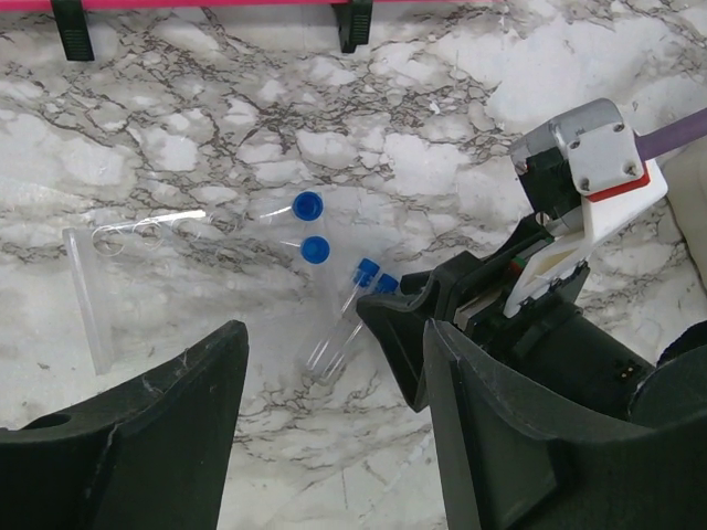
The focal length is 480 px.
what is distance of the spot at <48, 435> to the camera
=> 6.2 cm.
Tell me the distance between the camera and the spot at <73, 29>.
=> The camera is 23.4 cm from the spot at <73, 29>.
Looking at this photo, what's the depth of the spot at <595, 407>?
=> Roughly 18.4 cm from the viewpoint.
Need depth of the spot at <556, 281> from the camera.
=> About 20.4 cm.
